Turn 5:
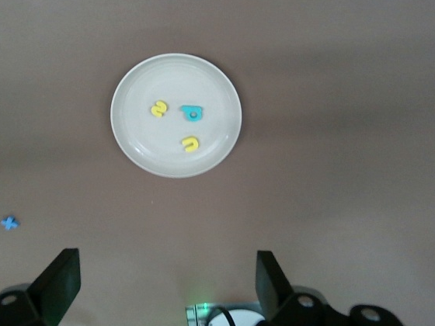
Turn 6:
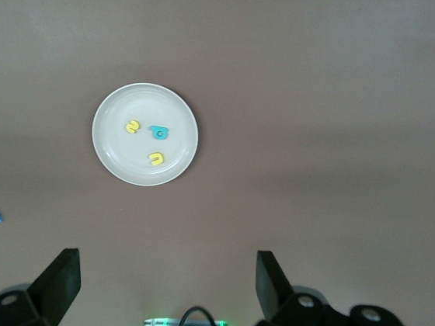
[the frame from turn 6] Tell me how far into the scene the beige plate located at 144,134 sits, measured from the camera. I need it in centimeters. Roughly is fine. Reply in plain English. Somewhere near 58 cm.
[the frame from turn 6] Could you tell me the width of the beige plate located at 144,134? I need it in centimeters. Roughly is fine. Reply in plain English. Close to 20 cm.
